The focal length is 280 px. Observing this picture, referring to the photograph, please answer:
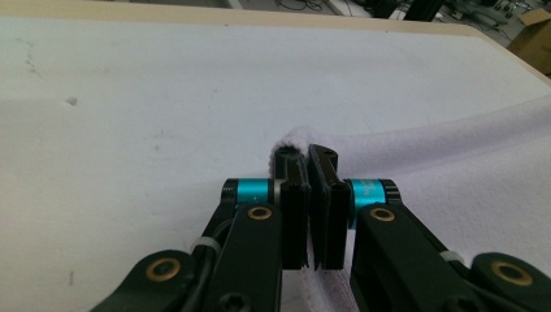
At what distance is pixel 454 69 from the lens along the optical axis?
32.1cm

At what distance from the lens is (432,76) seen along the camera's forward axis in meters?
0.29

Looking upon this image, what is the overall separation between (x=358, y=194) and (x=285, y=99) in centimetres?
13.9

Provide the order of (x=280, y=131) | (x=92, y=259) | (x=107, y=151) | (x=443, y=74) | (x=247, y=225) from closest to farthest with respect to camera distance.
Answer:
(x=247, y=225), (x=92, y=259), (x=107, y=151), (x=280, y=131), (x=443, y=74)

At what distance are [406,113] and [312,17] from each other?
18.2 centimetres

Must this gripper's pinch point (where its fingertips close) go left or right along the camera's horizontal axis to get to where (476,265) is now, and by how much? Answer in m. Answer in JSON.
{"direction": "right", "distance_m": 0.030}

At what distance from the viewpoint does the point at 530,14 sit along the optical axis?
2073 millimetres

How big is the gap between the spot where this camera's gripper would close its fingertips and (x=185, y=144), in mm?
78

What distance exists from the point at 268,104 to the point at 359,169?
0.252ft

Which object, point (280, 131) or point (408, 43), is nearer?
point (280, 131)

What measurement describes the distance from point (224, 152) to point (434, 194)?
13.8cm

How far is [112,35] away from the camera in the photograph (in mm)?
208

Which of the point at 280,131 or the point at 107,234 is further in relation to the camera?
the point at 280,131

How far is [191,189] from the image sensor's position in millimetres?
144

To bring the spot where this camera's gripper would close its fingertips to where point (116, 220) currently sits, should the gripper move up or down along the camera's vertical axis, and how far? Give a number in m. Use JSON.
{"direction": "down", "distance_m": 0.021}

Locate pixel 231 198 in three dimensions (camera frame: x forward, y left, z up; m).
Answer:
(0.082, 0.013, -0.012)

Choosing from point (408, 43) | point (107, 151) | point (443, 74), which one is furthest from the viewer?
point (408, 43)

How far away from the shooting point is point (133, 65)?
19.2 cm

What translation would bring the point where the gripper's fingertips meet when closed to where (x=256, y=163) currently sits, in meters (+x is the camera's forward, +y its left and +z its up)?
(0.051, 0.021, 0.003)

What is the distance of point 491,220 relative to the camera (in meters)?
0.18

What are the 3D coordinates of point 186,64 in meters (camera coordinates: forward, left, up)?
(0.207, 0.066, 0.068)

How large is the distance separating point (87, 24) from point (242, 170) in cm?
17.1

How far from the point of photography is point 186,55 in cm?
21.5

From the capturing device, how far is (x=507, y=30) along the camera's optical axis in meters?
2.68

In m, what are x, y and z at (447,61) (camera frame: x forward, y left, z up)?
(0.331, -0.203, 0.112)

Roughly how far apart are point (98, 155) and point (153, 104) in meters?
0.05
